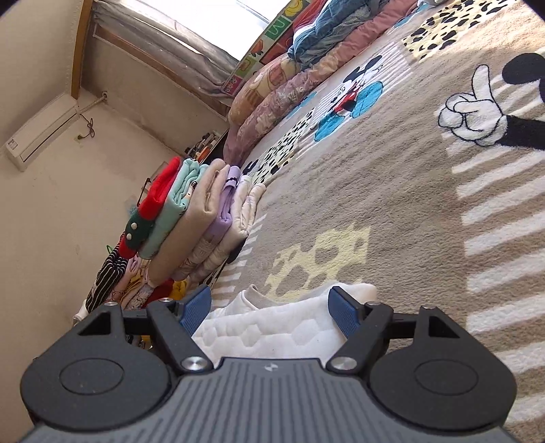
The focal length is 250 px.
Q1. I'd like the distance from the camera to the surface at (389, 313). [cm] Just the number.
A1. 8.1

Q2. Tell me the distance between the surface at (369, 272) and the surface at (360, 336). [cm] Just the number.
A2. 11.1

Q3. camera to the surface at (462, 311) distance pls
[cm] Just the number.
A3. 9.4

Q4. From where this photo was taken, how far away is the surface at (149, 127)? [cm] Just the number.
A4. 211.3

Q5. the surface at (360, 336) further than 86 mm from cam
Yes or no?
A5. no

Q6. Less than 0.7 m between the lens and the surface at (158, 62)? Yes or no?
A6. no

